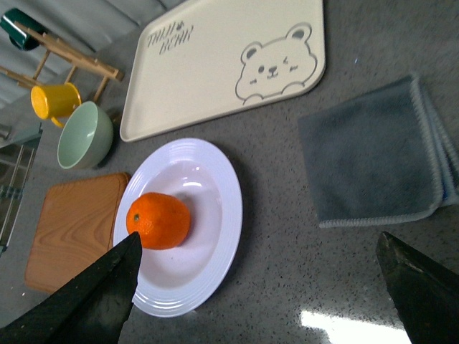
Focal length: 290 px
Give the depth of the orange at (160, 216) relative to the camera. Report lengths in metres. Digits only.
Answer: 0.329
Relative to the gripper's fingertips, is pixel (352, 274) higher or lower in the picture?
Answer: lower
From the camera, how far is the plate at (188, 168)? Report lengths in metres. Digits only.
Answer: 0.385
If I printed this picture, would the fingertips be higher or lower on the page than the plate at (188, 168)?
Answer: lower
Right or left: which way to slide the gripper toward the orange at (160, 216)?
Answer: left
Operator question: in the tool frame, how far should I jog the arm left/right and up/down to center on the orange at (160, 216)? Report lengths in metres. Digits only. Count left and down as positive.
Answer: [+0.089, +0.137]
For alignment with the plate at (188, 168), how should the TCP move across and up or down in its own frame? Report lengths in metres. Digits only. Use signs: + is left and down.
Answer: [+0.064, +0.116]
